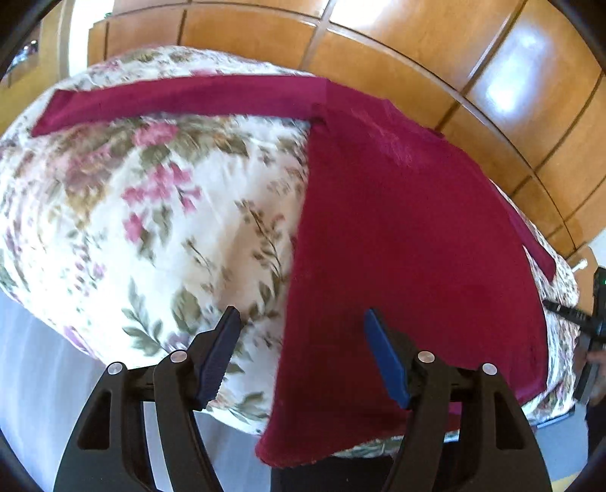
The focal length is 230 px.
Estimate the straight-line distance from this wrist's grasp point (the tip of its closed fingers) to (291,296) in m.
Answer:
0.013

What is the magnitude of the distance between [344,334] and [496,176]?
30.13 inches

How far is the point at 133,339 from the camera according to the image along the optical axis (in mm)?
105

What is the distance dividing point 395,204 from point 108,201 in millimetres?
237

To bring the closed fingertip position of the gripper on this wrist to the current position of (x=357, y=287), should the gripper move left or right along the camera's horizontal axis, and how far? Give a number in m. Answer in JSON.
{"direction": "right", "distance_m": 0.035}

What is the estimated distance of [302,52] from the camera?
0.409 metres

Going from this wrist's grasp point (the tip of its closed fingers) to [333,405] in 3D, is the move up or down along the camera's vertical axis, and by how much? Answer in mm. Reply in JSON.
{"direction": "down", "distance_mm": 47}

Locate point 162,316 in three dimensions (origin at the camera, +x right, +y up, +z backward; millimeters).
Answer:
(-76, -34, -107)

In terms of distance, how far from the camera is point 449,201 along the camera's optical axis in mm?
245

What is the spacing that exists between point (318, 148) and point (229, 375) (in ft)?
0.676

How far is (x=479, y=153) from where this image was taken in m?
0.490

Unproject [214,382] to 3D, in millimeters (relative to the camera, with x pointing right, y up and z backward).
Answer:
(-33, -49, -74)

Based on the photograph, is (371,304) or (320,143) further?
(320,143)

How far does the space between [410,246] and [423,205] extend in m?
0.070

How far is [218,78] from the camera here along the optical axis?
0.204 metres

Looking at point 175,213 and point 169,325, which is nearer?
point 169,325

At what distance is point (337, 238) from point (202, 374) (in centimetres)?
12.1

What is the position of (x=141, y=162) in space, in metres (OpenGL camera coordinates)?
(-0.125, 0.071, -0.140)

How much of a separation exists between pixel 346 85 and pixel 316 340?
586 mm

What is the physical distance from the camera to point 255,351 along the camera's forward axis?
11.5 centimetres

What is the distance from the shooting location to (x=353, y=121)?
260mm

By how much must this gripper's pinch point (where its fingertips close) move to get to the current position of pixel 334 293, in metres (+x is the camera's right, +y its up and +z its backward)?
(0.019, 0.011, -0.008)

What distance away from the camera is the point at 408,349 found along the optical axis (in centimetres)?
8.1

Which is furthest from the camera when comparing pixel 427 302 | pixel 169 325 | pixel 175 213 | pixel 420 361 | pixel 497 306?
pixel 497 306

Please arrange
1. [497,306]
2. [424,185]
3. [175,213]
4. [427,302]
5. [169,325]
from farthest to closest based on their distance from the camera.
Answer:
[424,185] > [497,306] > [427,302] > [175,213] > [169,325]

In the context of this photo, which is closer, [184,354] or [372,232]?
[184,354]

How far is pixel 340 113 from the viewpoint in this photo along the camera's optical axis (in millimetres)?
258
